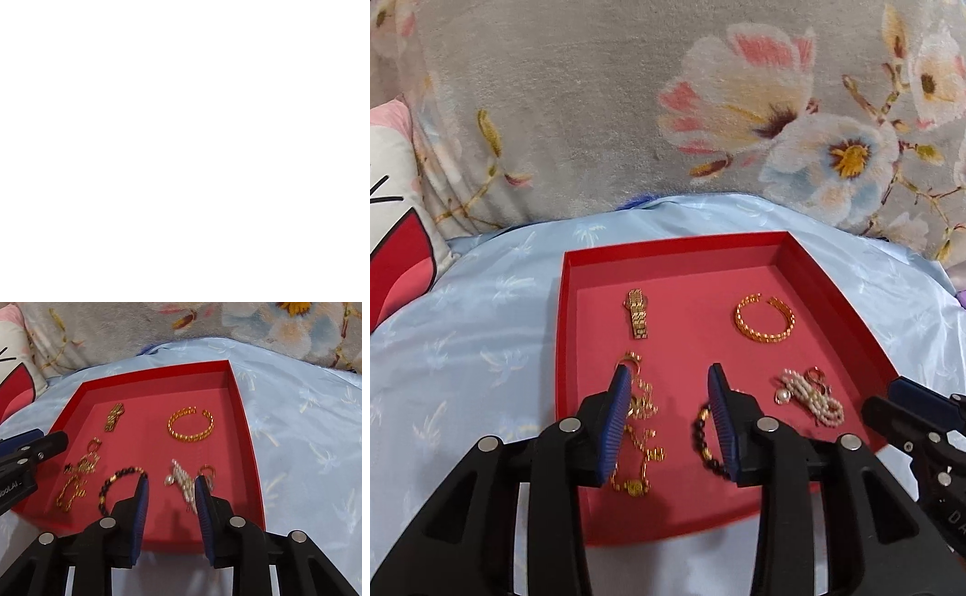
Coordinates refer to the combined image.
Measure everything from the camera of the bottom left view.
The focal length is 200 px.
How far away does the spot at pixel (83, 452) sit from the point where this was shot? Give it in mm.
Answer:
approximately 266 millimeters
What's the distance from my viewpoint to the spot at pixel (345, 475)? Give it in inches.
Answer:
approximately 7.6 inches
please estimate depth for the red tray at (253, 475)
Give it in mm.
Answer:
approximately 160 millimeters
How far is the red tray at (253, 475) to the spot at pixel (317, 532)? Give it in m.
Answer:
approximately 0.102 meters
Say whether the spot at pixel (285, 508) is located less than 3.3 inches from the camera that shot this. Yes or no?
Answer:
no
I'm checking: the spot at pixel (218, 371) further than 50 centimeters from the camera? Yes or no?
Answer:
no
